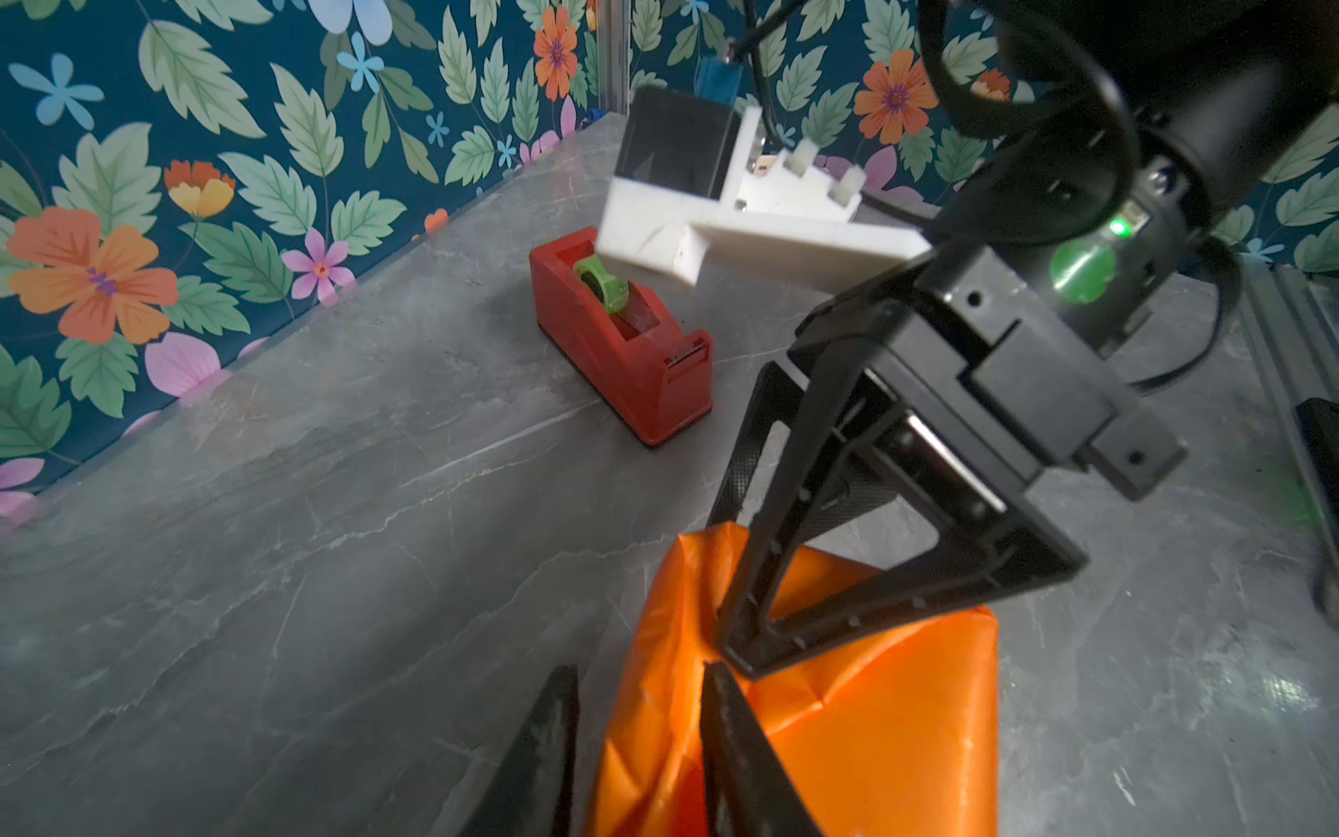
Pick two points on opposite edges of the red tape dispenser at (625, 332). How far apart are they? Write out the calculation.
Actual size ~ 15.9 cm
Edges: (547, 244), (700, 416)
Apparent size = sqrt((700 - 547)**2 + (416 - 244)**2) = 230 px
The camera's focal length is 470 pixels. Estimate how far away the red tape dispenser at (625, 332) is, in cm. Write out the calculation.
Depth = focal length * actual size / apparent size = 470 * 15.9 / 230 = 32.5 cm
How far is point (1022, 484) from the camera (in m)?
0.097
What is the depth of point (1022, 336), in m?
0.094
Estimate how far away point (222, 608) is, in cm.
25.3
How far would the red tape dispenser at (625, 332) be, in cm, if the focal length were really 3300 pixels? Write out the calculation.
Depth = focal length * actual size / apparent size = 3300 * 15.9 / 230 = 228.1 cm
